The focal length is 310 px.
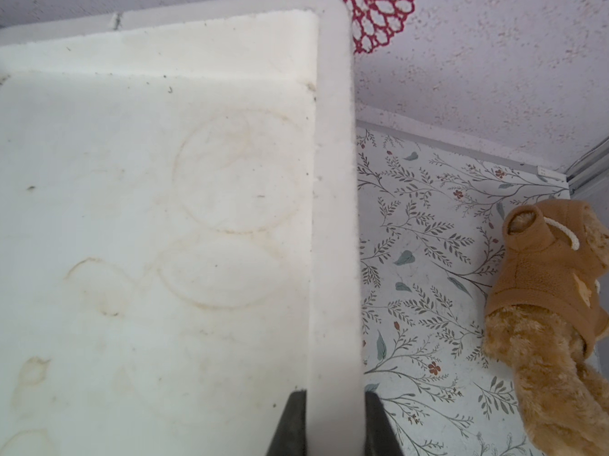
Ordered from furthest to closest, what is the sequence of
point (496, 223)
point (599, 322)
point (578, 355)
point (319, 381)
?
point (496, 223) > point (599, 322) > point (578, 355) > point (319, 381)

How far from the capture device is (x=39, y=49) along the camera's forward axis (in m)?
0.169

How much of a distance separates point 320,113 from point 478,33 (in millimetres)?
389

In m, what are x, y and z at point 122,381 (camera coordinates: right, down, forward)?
(-0.064, 0.051, 0.113)

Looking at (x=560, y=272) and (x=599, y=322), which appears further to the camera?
(x=599, y=322)

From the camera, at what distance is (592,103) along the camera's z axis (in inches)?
15.92

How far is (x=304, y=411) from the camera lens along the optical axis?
7.8cm

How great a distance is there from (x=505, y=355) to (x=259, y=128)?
0.354 m

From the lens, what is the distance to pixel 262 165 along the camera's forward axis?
0.461 feet

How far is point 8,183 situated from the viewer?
0.153 meters

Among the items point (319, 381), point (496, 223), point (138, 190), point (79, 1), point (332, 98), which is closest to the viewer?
point (319, 381)

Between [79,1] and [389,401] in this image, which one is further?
[79,1]

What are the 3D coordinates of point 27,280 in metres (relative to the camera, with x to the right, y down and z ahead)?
(-0.109, 0.020, 0.133)

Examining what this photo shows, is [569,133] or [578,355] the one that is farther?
[569,133]

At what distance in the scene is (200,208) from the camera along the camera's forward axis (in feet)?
0.448

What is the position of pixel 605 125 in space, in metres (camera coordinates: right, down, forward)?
(0.461, -0.146, 0.426)

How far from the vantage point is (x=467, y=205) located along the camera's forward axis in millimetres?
450

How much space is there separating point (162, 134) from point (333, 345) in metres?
0.125

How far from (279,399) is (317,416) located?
0.032m

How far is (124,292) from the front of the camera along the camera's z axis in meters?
0.126

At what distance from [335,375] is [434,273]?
1.198 ft

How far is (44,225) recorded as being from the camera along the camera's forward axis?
0.465 ft

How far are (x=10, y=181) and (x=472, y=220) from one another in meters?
0.483
